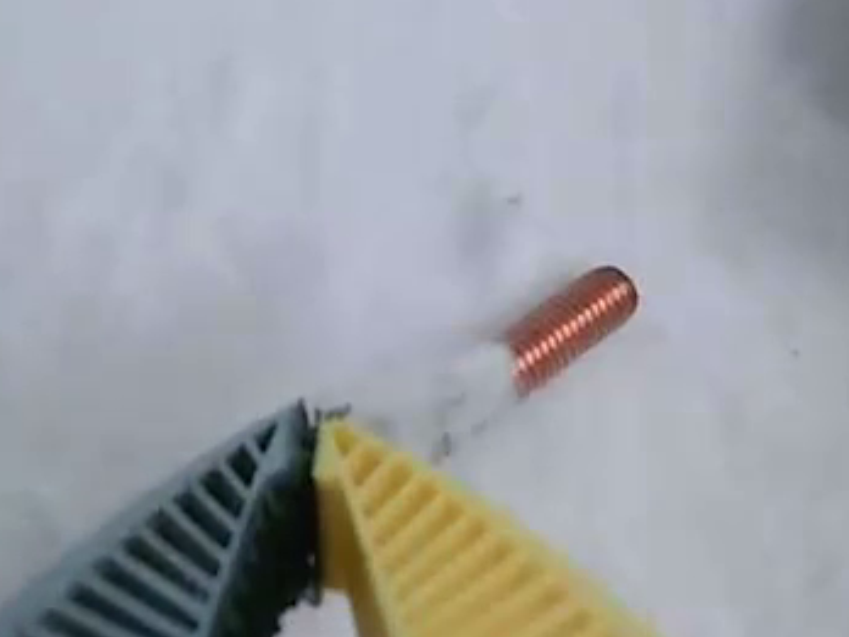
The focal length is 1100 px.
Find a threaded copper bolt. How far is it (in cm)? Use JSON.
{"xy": [559, 328], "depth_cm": 16.1}
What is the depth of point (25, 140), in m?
0.180
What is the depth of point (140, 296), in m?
0.169
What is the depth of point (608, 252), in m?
0.172
